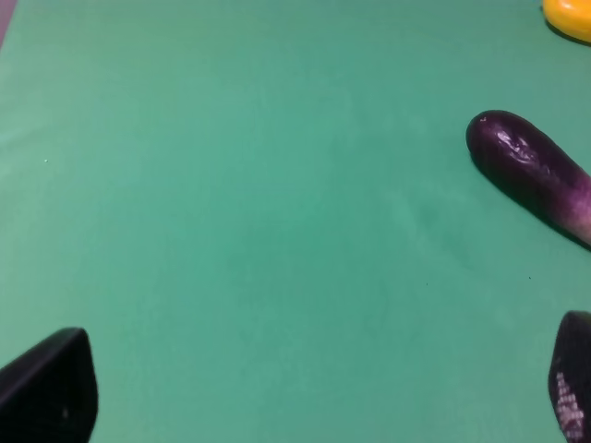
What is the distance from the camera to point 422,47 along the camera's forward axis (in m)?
0.50

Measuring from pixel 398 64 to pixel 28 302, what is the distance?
13.69 inches

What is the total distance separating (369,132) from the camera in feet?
1.48

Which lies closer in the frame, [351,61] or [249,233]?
[249,233]

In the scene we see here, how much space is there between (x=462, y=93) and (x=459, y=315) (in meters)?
0.20

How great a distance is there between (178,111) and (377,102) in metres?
0.17

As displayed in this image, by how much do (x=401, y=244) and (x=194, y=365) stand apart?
0.533 feet

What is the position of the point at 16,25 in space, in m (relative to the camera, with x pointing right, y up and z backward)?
(-0.259, 0.180, -0.528)

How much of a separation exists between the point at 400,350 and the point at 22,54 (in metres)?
0.41

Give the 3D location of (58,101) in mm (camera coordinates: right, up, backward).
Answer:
(-198, 98, -475)

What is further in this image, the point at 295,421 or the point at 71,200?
the point at 71,200

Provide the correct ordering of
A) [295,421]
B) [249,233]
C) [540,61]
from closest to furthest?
[295,421]
[249,233]
[540,61]

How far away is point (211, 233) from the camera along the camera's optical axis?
1.327 feet

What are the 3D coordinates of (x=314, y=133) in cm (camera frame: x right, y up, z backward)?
(1.6, 6.9, -45.2)

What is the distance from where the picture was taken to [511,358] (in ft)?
1.16

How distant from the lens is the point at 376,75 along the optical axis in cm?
48.5

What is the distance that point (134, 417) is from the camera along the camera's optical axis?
0.34 meters

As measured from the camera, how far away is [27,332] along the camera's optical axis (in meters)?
0.37

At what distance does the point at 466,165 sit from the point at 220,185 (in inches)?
7.44

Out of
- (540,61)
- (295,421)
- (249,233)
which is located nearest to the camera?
(295,421)

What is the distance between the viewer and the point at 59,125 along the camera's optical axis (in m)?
0.46

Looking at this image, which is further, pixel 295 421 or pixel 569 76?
pixel 569 76

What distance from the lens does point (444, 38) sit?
507mm
